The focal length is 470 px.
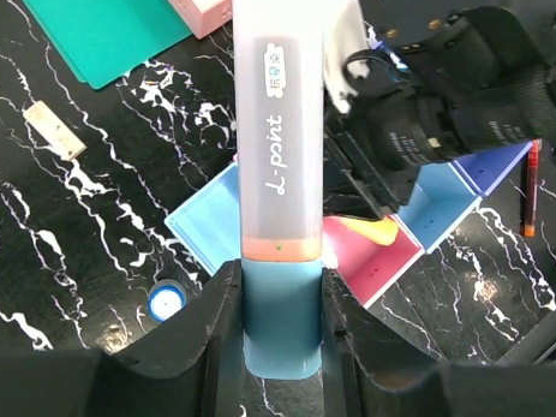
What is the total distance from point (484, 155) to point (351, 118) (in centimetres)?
25.4

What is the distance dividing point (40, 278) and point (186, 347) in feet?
1.26

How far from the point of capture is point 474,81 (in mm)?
214

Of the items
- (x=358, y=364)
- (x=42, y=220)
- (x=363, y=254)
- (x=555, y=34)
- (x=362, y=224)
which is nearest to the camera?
(x=358, y=364)

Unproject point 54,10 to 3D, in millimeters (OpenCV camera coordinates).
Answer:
(-202, -180, 427)

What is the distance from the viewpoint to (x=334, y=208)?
0.36 metres

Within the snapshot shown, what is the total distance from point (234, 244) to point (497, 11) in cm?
31.3

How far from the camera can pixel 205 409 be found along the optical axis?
0.227ft

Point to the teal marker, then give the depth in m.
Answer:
[281,133], 0.121 m

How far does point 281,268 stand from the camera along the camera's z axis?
12.8cm

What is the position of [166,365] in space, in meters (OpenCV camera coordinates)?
(-0.016, 0.023, 0.068)

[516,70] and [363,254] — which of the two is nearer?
[516,70]

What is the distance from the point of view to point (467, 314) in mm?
489

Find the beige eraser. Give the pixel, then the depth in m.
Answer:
[55, 131], 0.410 m

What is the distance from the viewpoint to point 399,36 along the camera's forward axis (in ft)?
0.67

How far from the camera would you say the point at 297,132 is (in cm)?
12.0

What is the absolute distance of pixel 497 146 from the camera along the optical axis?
0.842 ft

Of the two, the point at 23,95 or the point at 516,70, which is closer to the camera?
the point at 516,70
